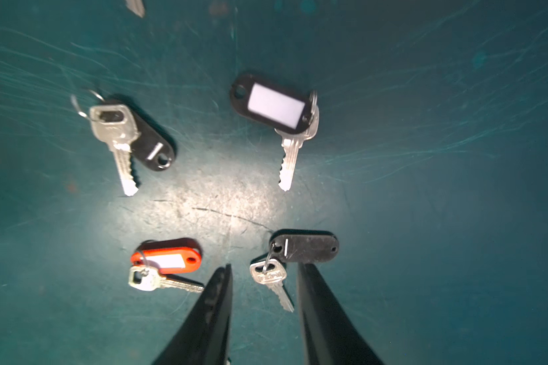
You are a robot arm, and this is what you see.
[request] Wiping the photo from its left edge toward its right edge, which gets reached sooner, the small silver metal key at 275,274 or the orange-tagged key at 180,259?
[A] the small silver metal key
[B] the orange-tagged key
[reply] B
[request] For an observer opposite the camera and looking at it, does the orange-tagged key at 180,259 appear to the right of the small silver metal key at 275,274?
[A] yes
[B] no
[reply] A
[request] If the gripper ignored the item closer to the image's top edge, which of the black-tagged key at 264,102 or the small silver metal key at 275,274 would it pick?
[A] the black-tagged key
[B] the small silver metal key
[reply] B
